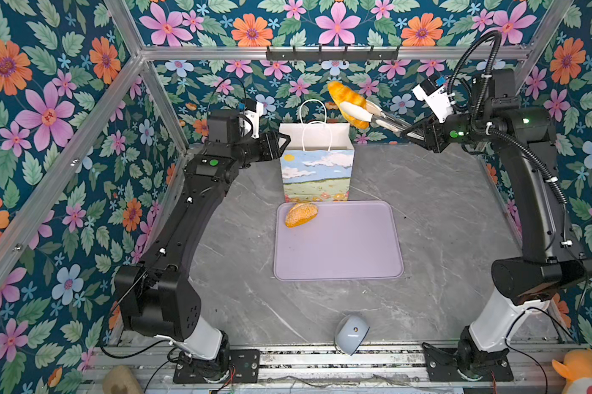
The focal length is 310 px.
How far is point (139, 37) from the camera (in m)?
0.922
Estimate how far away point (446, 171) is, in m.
1.149
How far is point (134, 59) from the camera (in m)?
0.935
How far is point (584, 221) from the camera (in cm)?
79.8
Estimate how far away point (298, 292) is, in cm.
88.2
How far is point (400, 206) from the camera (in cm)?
105.3
